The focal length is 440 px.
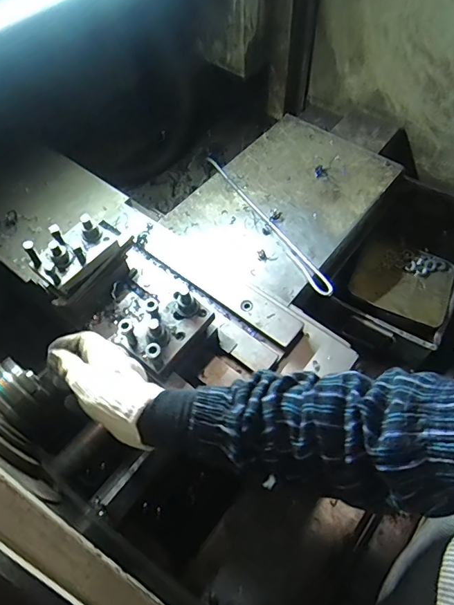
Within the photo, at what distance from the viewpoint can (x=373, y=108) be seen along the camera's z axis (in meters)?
1.016

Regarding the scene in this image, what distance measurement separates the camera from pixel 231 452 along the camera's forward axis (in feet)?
1.285

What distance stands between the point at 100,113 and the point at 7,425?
3.081 feet

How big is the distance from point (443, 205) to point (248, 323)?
0.646 metres

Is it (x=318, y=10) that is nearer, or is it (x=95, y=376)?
(x=95, y=376)

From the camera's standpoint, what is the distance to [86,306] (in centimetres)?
59.8

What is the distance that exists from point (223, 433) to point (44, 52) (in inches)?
39.93

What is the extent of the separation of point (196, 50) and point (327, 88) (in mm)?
341

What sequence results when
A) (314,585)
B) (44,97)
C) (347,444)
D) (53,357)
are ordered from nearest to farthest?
1. (347,444)
2. (53,357)
3. (314,585)
4. (44,97)

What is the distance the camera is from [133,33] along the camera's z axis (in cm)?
98.9

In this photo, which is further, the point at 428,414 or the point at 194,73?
the point at 194,73

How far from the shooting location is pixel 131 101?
3.722 feet

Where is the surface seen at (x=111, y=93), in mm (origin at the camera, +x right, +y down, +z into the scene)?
(-303, -546, 1113)

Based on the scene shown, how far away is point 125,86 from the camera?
110.1 cm

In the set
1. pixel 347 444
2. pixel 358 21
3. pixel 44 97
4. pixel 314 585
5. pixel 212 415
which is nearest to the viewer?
pixel 347 444

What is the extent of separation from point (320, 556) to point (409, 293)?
47.9 centimetres

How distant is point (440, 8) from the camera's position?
74.7 cm

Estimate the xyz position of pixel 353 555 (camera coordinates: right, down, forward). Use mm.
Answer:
(203, 403, 743)

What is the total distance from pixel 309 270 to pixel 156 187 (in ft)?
1.955

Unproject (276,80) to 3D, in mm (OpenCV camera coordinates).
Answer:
(122, -551, 1042)

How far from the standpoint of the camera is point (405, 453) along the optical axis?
0.318 meters

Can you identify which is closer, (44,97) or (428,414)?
(428,414)

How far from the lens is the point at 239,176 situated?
0.852 m
